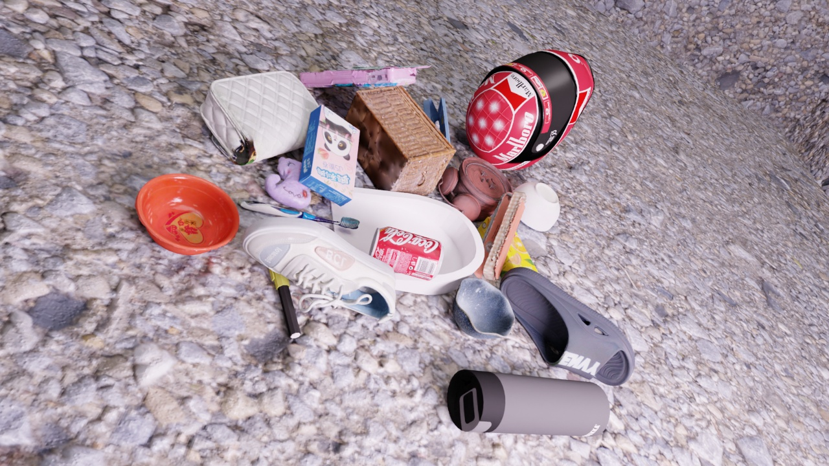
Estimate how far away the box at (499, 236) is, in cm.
107.4
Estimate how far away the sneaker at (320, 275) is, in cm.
80.3
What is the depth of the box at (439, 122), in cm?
123.1
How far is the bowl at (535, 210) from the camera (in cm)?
126.3
